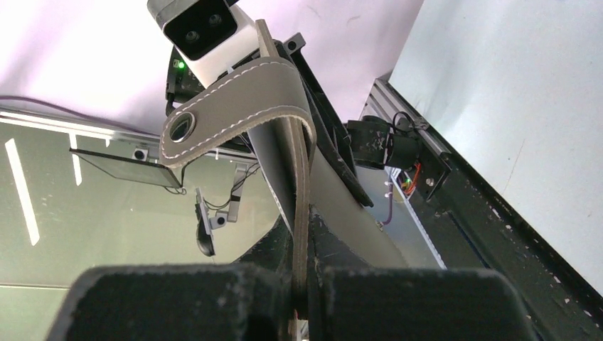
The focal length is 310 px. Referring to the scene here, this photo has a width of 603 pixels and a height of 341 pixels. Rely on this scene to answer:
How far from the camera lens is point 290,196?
0.12 m

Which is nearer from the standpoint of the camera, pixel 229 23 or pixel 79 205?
pixel 229 23

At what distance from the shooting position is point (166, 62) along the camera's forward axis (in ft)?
2.41

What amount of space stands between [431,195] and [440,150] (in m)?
0.08

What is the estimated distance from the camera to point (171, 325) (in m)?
0.03

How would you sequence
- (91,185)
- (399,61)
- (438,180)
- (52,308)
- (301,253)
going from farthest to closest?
(52,308) > (91,185) > (399,61) > (438,180) > (301,253)

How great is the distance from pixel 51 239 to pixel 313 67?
4.097 ft

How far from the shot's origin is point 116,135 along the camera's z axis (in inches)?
31.59

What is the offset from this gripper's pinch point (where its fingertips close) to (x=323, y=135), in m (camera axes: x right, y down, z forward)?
(0.013, -0.040, 0.043)

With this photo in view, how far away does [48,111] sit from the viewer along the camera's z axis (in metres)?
0.77

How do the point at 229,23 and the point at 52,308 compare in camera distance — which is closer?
the point at 229,23

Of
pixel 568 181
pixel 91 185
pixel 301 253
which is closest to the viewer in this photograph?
pixel 301 253

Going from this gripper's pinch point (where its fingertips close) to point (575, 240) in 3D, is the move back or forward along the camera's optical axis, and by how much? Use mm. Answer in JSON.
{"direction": "forward", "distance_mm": 156}

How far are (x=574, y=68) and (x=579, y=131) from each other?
0.243ft

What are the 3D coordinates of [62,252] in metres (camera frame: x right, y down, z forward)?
(-1.010, 0.337, 1.264)

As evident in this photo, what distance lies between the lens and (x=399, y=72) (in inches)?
27.85

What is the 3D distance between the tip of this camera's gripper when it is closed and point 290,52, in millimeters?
119

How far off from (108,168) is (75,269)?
85.9cm

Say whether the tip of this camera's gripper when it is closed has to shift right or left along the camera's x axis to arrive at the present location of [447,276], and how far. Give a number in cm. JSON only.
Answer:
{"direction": "right", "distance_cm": 1.6}

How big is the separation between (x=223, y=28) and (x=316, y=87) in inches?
3.11

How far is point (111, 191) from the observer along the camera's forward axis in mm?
1125

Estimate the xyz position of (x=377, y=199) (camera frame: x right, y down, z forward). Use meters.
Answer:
(0.169, 0.063, 0.704)

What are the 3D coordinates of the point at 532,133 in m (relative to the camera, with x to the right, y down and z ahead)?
(0.278, -0.046, 0.367)

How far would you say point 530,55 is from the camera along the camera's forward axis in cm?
38.8

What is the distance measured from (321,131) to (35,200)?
1.34m

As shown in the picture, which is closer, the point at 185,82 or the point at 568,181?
the point at 185,82

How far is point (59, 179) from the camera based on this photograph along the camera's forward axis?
1.06 metres
